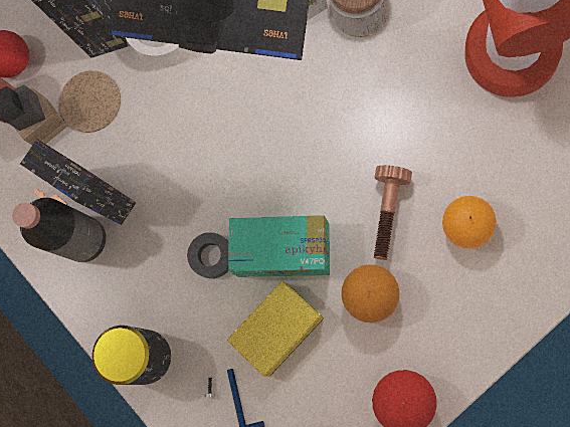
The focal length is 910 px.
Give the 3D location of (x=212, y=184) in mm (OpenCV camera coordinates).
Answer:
(-101, -40, 1265)

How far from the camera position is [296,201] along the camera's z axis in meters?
1.242

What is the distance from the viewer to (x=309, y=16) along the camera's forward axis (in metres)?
1.278

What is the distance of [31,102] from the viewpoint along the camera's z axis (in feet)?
4.034

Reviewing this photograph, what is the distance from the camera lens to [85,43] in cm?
127.7

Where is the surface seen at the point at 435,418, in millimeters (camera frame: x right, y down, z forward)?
(194, 263, 1163)

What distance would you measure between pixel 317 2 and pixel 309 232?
1.067 feet

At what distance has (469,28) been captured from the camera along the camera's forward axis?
47.88 inches

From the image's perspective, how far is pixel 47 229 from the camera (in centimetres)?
111.8

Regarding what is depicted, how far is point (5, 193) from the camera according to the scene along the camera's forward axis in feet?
4.296

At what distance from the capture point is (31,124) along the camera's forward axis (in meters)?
1.259

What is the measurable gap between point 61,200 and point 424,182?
51.0 cm

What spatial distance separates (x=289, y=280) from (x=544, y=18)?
0.468 m

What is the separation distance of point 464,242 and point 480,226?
0.029 meters

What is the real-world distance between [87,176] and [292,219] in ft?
0.861

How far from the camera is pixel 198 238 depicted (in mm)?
1234

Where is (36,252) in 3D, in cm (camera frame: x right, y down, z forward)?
(-35.2, 5.6, 128.6)
